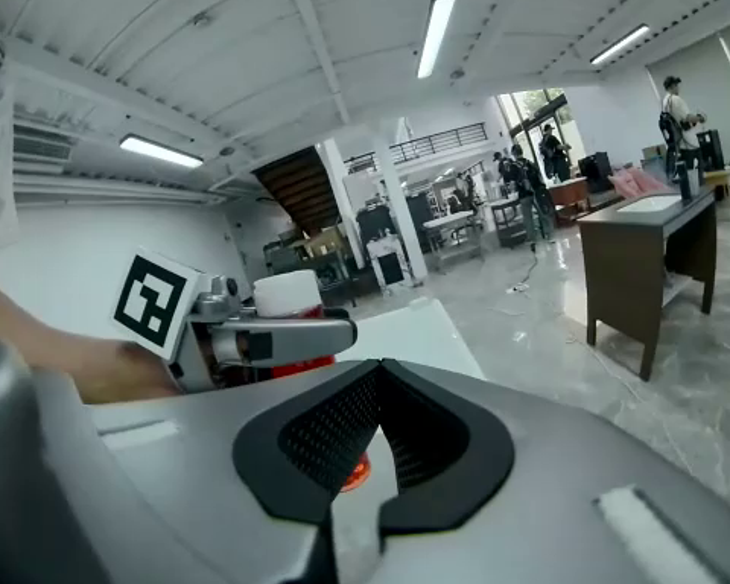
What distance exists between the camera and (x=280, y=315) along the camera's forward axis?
0.184m

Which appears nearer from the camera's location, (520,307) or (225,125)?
(520,307)

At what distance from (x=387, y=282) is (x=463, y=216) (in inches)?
57.05

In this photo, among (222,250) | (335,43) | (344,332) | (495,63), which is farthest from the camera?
(222,250)

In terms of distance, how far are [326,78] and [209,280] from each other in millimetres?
2926

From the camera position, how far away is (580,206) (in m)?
2.878

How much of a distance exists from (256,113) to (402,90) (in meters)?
2.077

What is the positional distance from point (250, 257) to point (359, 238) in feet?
8.416

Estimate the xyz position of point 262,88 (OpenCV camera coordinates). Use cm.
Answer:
(-117.2, -211.1, 179.1)

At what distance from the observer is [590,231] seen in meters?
0.767

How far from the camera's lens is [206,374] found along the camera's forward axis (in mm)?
148

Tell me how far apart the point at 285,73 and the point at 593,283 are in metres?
3.091

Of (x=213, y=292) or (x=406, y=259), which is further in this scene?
(x=406, y=259)

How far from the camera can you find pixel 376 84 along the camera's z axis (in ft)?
7.363

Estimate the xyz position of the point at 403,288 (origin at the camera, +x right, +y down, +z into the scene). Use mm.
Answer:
(533, -47, 3158)

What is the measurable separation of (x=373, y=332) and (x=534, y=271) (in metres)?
2.086

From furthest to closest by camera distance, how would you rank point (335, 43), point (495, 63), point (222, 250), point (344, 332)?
point (222, 250)
point (495, 63)
point (335, 43)
point (344, 332)

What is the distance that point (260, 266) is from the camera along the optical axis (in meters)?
4.672

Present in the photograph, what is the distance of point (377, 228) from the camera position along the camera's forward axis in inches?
141.03

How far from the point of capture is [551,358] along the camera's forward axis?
109.8 cm

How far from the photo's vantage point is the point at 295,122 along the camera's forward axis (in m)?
2.738

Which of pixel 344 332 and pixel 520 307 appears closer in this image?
pixel 344 332

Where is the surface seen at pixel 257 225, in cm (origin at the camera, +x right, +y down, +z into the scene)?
(-233.5, -135.8, 461.9)
